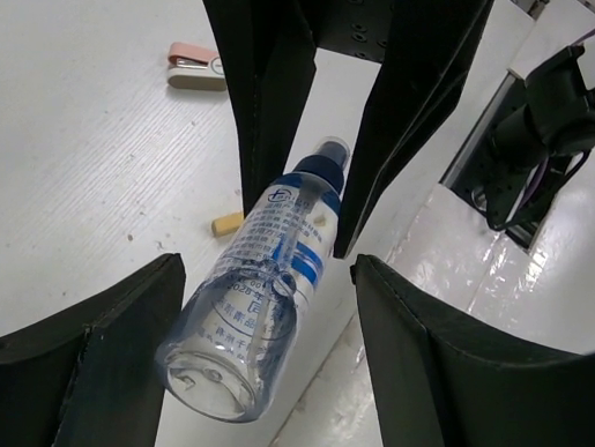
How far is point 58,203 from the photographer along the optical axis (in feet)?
1.282

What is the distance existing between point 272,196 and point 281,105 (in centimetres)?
3.4

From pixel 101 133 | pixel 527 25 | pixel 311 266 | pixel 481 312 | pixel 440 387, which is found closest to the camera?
pixel 440 387

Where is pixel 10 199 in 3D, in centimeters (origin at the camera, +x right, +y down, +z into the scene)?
(-24.8, -2.1, 38.2)

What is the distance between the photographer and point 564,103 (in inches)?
16.16

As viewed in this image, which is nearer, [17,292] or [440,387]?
[440,387]

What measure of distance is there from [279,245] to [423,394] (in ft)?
0.213

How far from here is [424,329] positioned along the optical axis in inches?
3.32

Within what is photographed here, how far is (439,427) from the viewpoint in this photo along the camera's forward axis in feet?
0.228

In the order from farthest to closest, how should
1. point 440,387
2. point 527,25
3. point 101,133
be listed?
point 527,25 → point 101,133 → point 440,387

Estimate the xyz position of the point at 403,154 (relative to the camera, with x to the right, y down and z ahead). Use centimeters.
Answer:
(3.9, -2.6, 16.9)

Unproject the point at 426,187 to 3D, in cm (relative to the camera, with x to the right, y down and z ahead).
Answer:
(14.1, -3.9, 49.5)

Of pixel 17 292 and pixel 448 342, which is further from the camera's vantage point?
pixel 17 292

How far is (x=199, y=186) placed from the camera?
1.406 ft

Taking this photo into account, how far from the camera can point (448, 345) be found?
7.4 centimetres

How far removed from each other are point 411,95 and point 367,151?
23mm

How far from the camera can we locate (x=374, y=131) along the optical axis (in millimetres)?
134

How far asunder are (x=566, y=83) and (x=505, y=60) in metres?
0.193

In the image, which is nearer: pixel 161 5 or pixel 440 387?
pixel 440 387

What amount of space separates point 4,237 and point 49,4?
241mm

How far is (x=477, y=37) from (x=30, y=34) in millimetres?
448

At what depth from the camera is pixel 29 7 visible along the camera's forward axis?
1.418ft

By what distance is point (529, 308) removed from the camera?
1.594 ft
